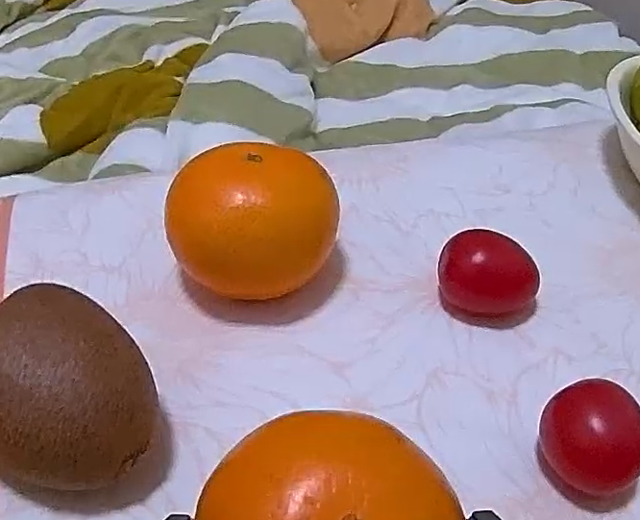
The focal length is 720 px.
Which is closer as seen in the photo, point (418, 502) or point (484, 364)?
point (418, 502)

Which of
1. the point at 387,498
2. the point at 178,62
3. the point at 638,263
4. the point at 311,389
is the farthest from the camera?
the point at 178,62

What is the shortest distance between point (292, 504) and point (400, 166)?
0.207 metres

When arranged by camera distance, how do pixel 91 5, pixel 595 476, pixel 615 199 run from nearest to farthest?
pixel 595 476
pixel 615 199
pixel 91 5

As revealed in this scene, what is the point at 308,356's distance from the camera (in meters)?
0.224

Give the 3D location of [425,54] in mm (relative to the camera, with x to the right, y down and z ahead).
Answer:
(126, -254, 851)

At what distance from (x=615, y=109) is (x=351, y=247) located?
14.0 cm

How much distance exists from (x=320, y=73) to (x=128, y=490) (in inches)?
26.57

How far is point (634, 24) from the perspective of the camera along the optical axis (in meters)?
1.110

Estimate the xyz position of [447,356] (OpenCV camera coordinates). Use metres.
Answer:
(0.041, 0.030, 0.227)

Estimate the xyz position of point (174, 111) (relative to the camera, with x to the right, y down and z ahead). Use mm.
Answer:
(-124, -130, 604)

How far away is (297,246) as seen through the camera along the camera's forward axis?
8.87 inches

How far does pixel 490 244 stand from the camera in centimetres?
23.4

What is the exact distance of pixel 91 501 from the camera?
0.181m

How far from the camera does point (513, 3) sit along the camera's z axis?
993 millimetres

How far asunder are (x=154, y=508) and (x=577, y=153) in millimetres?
255

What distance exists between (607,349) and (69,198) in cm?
21.7

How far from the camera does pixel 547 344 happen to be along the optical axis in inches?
9.16

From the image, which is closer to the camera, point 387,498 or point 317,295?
point 387,498

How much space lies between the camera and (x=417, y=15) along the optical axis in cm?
89.9

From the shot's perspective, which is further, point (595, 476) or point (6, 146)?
point (6, 146)

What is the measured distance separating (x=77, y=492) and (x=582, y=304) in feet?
0.597

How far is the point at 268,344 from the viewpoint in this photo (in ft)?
0.747
